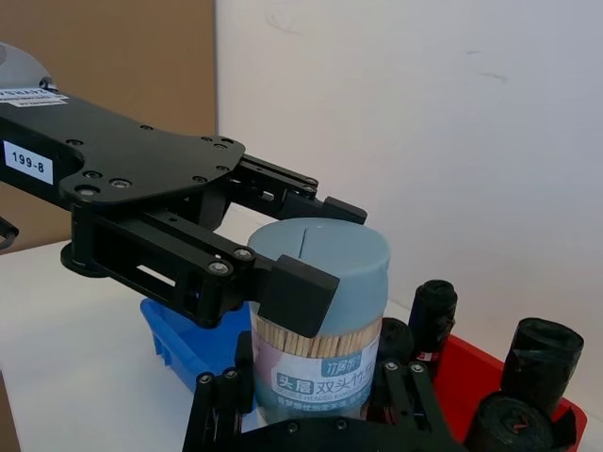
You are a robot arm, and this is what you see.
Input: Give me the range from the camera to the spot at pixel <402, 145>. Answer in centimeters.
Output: 52.9 centimeters
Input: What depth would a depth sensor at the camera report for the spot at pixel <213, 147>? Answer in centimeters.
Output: 15.9 centimeters
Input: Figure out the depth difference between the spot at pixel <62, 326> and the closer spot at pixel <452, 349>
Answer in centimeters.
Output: 7.2 centimeters
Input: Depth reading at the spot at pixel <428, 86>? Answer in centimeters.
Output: 48.2 centimeters
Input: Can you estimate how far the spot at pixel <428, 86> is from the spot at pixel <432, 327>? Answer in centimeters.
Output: 31.1 centimeters
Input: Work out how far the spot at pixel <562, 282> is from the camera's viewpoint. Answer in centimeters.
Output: 42.2 centimeters
